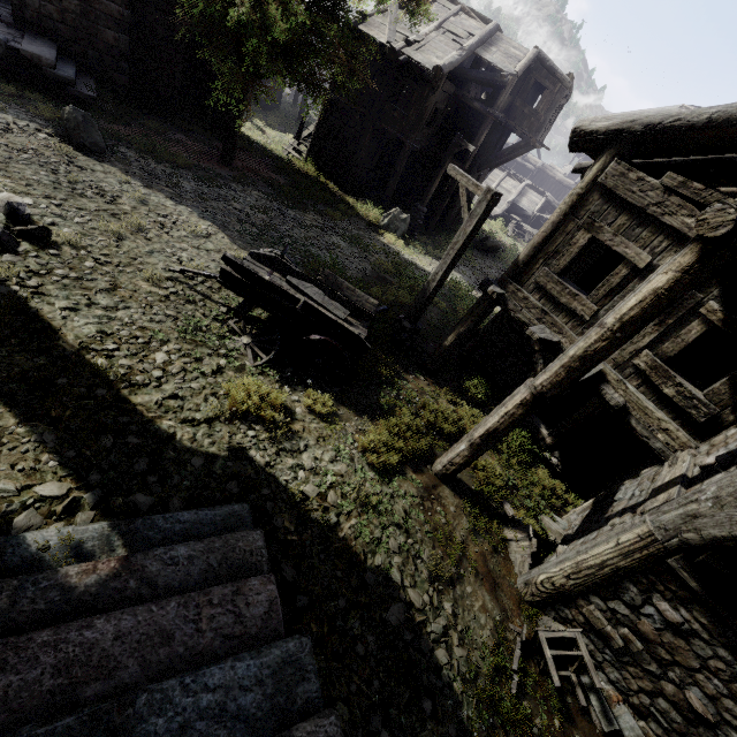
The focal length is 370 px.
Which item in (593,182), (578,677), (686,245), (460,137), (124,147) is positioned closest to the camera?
(686,245)

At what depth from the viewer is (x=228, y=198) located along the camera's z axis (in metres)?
12.4

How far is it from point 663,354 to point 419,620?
5798mm

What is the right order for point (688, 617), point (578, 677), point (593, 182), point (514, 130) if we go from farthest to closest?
point (514, 130) > point (593, 182) > point (578, 677) > point (688, 617)

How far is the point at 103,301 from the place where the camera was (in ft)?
20.1

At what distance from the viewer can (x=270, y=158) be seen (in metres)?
19.1

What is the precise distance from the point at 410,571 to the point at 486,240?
2388 centimetres

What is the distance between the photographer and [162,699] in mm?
2357

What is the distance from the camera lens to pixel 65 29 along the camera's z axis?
13.2m

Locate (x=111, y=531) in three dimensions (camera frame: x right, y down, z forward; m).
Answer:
(-2.57, 1.63, 3.68)

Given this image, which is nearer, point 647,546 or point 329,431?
point 647,546

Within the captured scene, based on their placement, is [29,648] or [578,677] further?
[578,677]

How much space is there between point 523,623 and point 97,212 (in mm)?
11275

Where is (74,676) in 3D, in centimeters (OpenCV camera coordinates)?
(-198, 208, 248)

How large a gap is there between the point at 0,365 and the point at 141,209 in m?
6.21

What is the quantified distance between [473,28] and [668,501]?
23158 millimetres

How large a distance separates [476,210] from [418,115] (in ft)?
43.8

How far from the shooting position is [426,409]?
827cm

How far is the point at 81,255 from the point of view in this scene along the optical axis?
22.2 feet

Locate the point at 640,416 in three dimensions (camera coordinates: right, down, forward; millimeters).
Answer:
(4876, 856, 6598)

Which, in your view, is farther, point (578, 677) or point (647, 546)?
point (578, 677)

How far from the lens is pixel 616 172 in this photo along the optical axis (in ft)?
20.8

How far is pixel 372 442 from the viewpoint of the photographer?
6637 mm
